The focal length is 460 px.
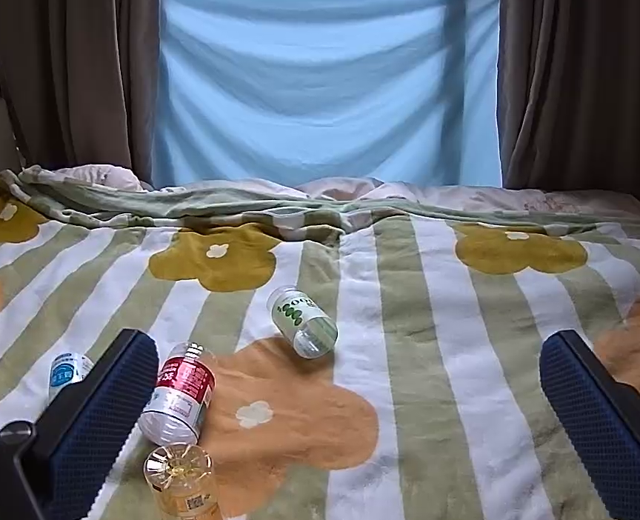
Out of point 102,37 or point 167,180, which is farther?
point 167,180

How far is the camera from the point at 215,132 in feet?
4.420

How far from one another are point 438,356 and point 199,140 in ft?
3.518

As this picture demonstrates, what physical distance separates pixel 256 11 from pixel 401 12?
1.413 ft

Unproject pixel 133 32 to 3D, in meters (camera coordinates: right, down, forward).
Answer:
(-0.534, -0.616, 1.085)

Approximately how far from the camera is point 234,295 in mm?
727

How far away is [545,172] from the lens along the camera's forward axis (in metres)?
1.155

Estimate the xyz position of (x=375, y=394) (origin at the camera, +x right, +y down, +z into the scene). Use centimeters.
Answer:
(6.4, 15.9, 52.0)

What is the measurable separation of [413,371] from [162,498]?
345 millimetres

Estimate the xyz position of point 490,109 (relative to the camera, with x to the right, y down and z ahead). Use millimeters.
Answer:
(521, -453, 1267)

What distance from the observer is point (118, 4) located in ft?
3.345

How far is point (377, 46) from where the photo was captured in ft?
3.985

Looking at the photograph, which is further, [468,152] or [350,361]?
[468,152]

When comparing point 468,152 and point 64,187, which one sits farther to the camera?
point 468,152

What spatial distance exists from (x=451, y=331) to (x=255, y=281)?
0.332 m

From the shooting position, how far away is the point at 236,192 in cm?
99.7

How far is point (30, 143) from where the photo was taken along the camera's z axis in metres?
1.183

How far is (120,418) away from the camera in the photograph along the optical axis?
96mm

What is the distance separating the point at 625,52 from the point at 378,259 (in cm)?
95.2

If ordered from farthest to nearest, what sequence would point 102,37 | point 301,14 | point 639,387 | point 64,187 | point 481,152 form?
point 481,152, point 301,14, point 102,37, point 64,187, point 639,387

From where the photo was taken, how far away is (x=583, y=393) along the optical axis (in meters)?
0.088

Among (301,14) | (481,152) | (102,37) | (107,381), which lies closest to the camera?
(107,381)

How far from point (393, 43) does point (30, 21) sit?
1.124 meters
